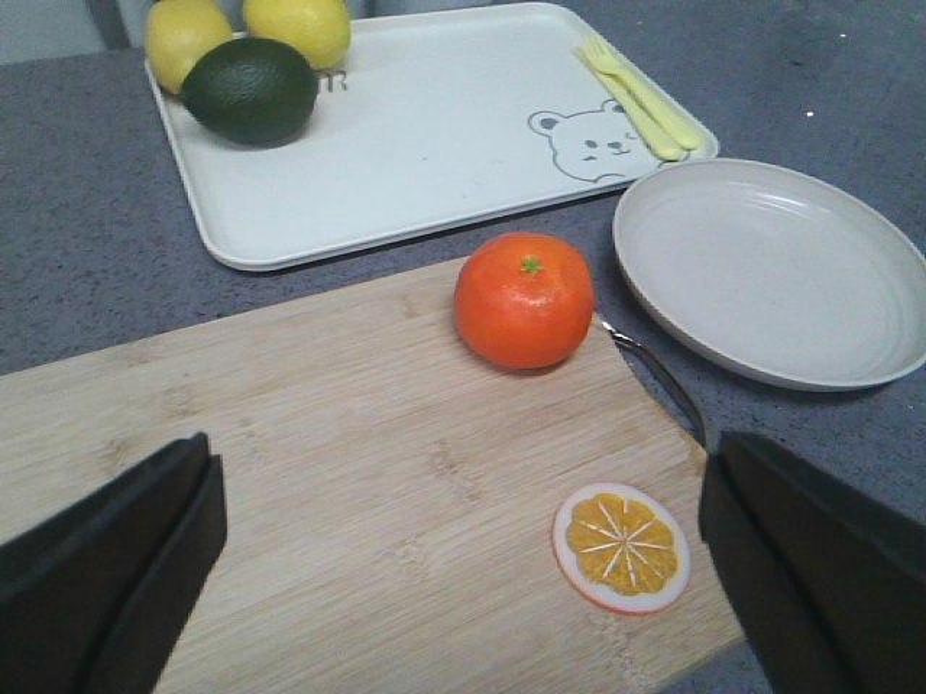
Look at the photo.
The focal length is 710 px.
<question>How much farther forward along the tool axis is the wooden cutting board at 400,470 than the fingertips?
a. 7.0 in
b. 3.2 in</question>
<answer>a</answer>
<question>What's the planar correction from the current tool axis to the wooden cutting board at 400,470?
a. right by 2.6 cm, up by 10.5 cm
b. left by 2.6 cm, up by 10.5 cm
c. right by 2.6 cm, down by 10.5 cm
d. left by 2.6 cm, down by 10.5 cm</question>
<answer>d</answer>
